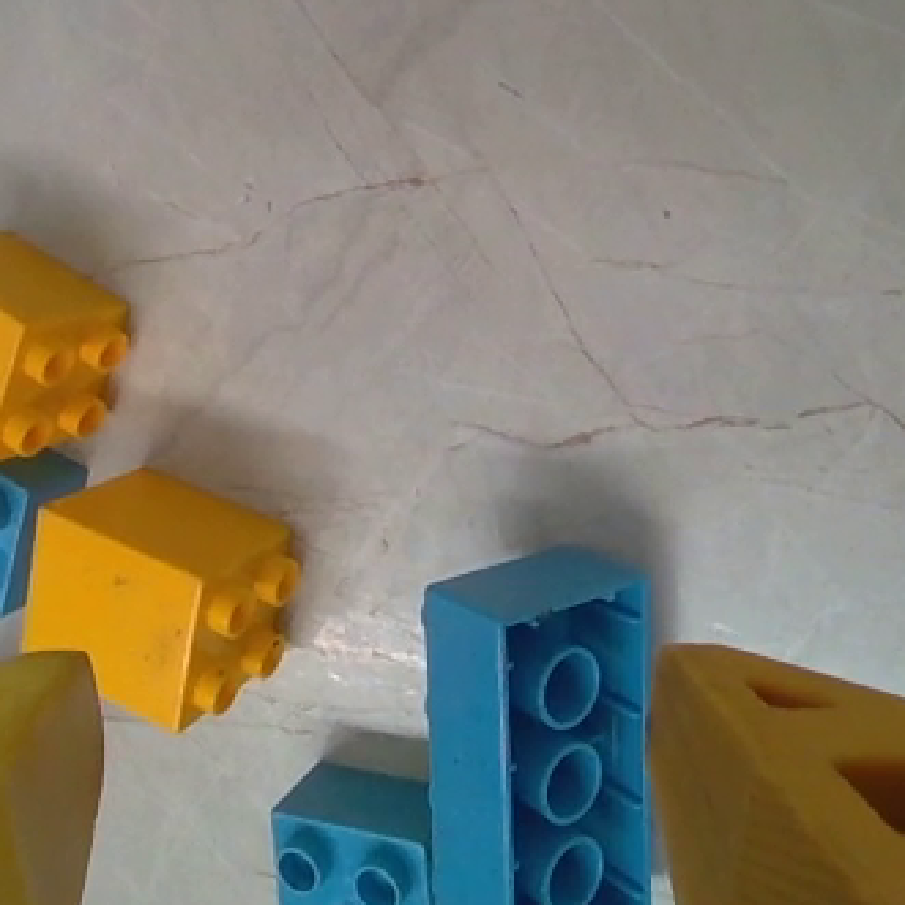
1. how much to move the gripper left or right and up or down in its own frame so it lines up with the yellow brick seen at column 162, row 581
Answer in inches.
To line the gripper up with the yellow brick seen at column 162, row 581 in its own frame, it should move 1.4 in left and 2.2 in down.
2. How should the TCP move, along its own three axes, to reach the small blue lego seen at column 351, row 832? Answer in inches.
It's 0.1 in left, 3.9 in down and 2.5 in forward in the gripper's frame.
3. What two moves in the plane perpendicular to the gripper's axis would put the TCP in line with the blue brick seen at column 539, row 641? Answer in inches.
The alignment correction needed for the blue brick seen at column 539, row 641 in the tool frame is 1.1 in right and 2.0 in down.
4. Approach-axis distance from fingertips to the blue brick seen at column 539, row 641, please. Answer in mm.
About 60 mm along the axis.
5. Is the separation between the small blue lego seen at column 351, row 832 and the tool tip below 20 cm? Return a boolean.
true
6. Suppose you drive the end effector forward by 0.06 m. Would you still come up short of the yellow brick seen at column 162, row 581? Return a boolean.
true
